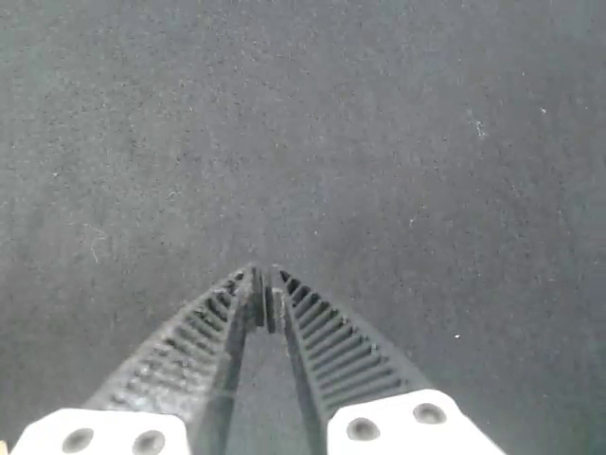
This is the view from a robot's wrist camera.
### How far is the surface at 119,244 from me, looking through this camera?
18.1 cm

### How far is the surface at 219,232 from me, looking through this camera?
18.0 cm

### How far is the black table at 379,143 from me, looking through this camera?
18.6 cm

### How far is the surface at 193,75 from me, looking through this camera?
19.5 cm

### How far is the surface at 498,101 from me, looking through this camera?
18.7 cm

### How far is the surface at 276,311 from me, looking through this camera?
12.2 cm

